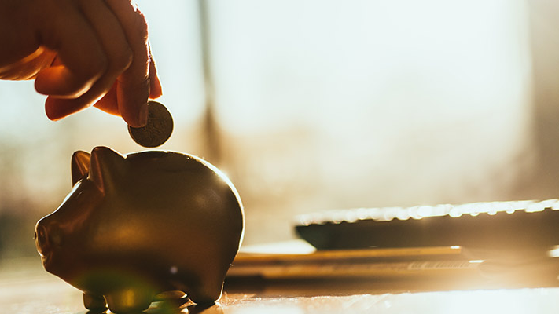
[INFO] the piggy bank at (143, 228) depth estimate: 43.7 cm
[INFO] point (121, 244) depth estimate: 43.4 cm
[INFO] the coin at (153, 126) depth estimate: 50.9 cm
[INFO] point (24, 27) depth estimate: 45.8 cm
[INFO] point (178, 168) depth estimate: 45.8 cm
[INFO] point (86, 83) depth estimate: 45.6 cm
